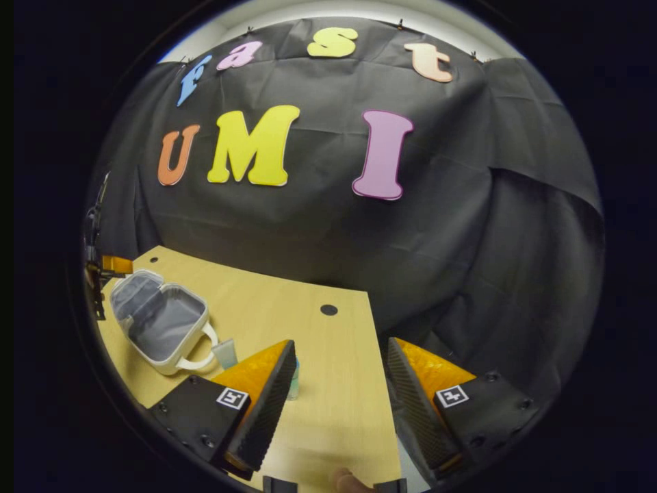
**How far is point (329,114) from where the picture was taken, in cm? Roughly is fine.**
61 cm

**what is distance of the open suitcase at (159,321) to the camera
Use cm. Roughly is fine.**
41 cm

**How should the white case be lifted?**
Grip it firmly by its handle and keep it level, as it is open and anything inside could fall out.

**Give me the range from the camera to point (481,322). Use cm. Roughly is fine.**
67 cm

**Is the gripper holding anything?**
No, the gripper's jaws are open with nothing held between them.

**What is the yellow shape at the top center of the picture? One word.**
Letter

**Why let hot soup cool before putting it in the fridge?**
Letting it cool a little first keeps it from warming up the other food in the fridge.

